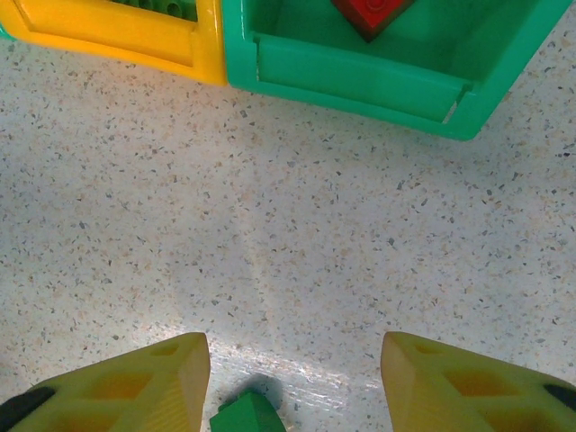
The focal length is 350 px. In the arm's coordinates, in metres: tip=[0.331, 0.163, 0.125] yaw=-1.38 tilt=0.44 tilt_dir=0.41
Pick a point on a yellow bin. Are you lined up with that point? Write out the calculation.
Yellow bin: pixel (101, 27)
Where the gripper would land: (313, 272)
Error right in the picture ≈ -0.100 m
Error up in the picture ≈ 0.126 m
Picture right, in the arm's axes = (cos(yaw), sin(yaw)) = (cos(-1.38), sin(-1.38)) = (0.190, -0.982)
Picture up, in the arm's axes = (-sin(yaw), cos(yaw)) = (0.982, 0.190)
Move = error right × picture right + error up × picture up = -0.100 × (0.190, -0.982) + 0.126 × (0.982, 0.190) = (0.105, 0.122) m
Target = tip + move = (0.331, 0.163) + (0.105, 0.122) = (0.436, 0.285) m
Distance to move = √(0.105² + 0.122²) = 0.161 m
Lined up (within 0.02 m)? 0.161 ≥ 0.02, so no
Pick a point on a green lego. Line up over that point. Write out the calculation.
Green lego: pixel (250, 413)
Where the gripper would land: (313, 272)
Error right in the picture ≈ -0.034 m
Error up in the picture ≈ -0.078 m
Picture right, in the arm's axes = (cos(yaw), sin(yaw)) = (cos(-1.38), sin(-1.38)) = (0.190, -0.982)
Picture up, in the arm's axes = (-sin(yaw), cos(yaw)) = (0.982, 0.190)
Move = error right × picture right + error up × picture up = -0.034 × (0.190, -0.982) + (-0.078) × (0.982, 0.190) = (-0.083, 0.019) m
Target = tip + move = (0.331, 0.163) + (-0.083, 0.019) = (0.248, 0.182) m
Distance to move = √((-0.083)² + 0.019²) = 0.085 m
Already lined up (within 0.02 m)? 0.085 ≥ 0.02, so no
